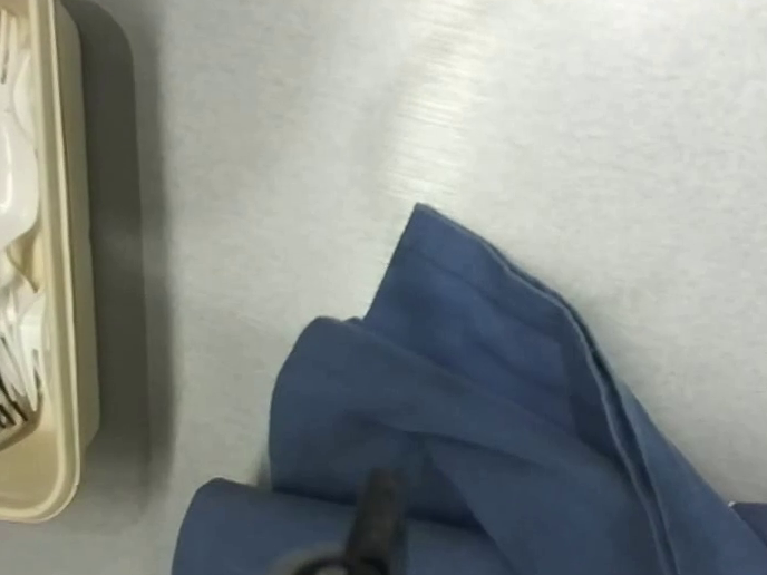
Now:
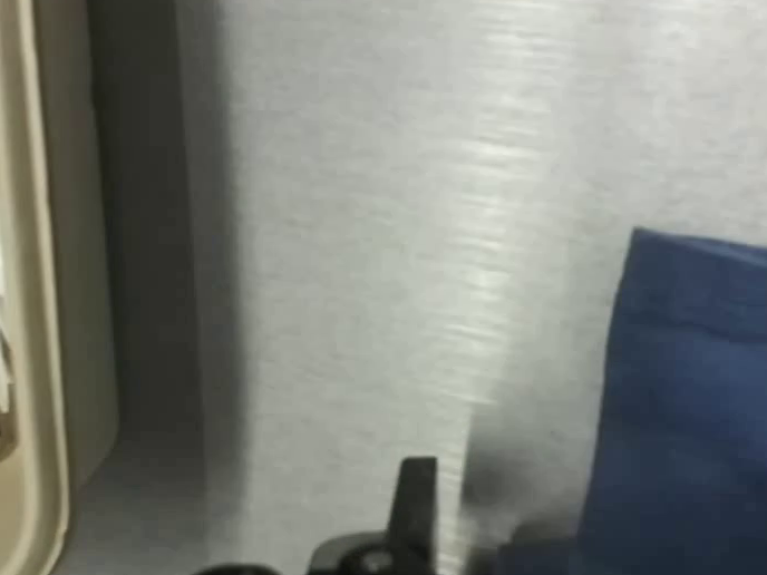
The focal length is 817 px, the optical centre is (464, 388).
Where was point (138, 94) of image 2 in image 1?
[117, 236]
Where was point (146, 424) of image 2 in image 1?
[116, 419]
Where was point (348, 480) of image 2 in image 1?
[228, 459]
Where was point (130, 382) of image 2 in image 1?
[107, 396]
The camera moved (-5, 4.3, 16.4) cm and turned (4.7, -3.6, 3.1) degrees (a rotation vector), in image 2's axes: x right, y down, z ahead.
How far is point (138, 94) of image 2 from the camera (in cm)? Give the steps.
In image 1: (117, 236)
Lens distortion: small
Without the rotation = (117, 236) rotated by (-4.7, 3.6, -3.1) degrees = (174, 324)
Shift in y = 324 − 94 = 230 px
Pixels from centre = 324 − 388 = -64 px
Depth = (focal length × move down − pixels from centre × move ahead) ÷ shift = (817 × 4.3 − (-64) × 16.4) ÷ 230 = (3513.1 − (-1049.6)) ÷ 230 = 4562.7 ÷ 230 = 19.8 cm
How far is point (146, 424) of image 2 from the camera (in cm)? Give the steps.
In image 1: (116, 419)
Lens distortion: small
Without the rotation = (116, 419) rotated by (-4.7, 3.6, -3.1) degrees = (177, 502)
Shift in y = 502 − 424 = 78 px
Pixels from centre = 502 − 388 = 114 px
Depth = (focal length × move down − pixels from centre × move ahead) ÷ shift = (817 × 4.3 − 114 × 16.4) ÷ 78 = (3513.1 − 1869.6) ÷ 78 = 1643.5 ÷ 78 = 21.1 cm
